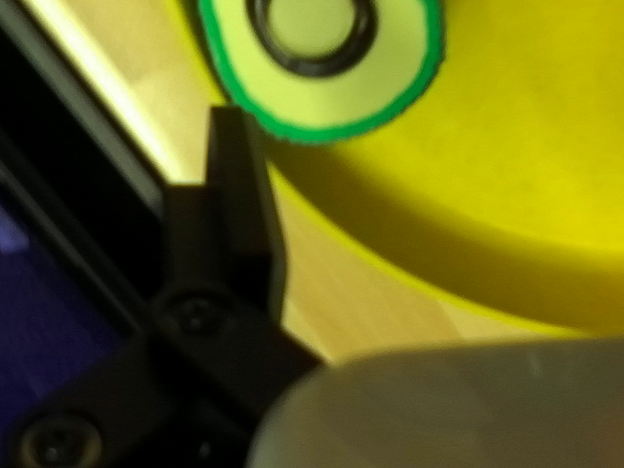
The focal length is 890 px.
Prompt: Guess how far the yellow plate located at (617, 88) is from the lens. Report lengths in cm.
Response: ~23.0 cm

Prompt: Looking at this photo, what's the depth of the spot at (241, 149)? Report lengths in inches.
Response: ~5.1 in

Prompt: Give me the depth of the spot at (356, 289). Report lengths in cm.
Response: ~26.1 cm

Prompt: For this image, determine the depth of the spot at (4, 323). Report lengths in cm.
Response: ~26.8 cm

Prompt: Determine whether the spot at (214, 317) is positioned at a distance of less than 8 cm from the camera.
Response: No

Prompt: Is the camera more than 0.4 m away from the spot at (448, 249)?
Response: No

